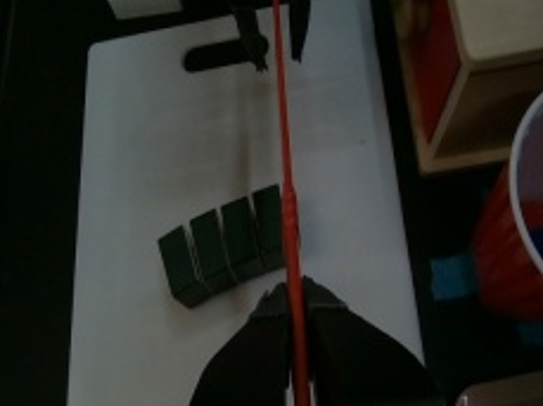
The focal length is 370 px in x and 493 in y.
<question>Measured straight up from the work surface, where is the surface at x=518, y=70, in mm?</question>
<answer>92 mm</answer>
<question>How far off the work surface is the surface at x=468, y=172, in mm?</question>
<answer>0 mm</answer>
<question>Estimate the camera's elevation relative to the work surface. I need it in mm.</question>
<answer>280 mm</answer>
